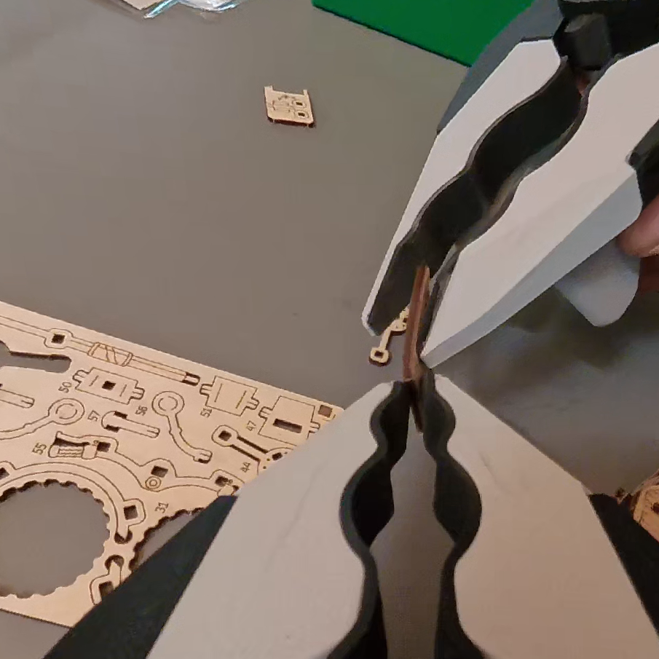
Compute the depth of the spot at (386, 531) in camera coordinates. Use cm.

approx. 17.7 centimeters

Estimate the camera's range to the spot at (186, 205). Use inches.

approx. 10.4 inches

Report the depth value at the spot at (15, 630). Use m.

approx. 0.148 meters

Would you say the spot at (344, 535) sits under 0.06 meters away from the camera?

no

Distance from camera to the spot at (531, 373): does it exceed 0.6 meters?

no

